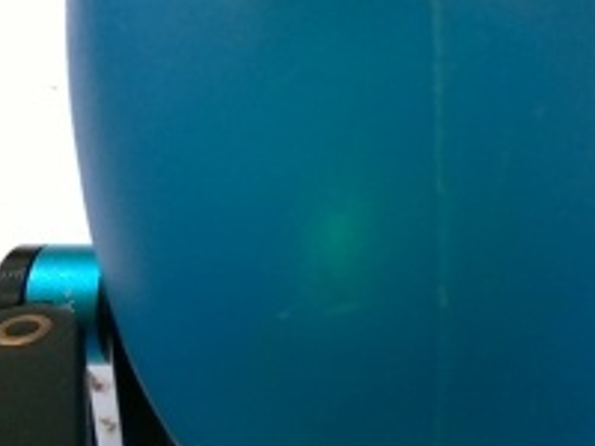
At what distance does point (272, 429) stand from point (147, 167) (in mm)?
31

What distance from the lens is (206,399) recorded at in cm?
7.1

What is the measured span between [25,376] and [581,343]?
0.057 m

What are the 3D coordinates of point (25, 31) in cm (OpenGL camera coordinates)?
(-11.1, 7.9, -26.3)

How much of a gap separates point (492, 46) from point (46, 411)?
2.11 inches

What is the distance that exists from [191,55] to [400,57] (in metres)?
0.019

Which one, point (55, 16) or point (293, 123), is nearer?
point (293, 123)

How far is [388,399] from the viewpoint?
0.066m

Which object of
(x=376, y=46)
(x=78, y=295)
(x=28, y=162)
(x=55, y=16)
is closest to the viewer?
(x=376, y=46)

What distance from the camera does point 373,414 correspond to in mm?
67

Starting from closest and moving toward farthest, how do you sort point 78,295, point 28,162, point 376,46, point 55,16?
point 376,46 < point 78,295 < point 28,162 < point 55,16

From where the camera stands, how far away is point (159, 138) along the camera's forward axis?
0.062 m

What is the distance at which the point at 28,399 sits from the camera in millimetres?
64

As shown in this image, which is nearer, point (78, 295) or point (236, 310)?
point (236, 310)

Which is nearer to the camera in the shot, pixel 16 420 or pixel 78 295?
pixel 16 420

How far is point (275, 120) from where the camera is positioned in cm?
5.8

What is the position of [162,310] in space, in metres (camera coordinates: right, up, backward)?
(-0.014, -0.009, -0.069)

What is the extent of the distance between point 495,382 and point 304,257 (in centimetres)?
2.4

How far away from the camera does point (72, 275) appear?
8.9cm

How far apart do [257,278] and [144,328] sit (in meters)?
0.017

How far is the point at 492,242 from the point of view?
0.060 meters

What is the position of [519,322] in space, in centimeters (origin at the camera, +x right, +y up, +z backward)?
(2.2, -1.0, -6.3)

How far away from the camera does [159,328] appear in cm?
7.1
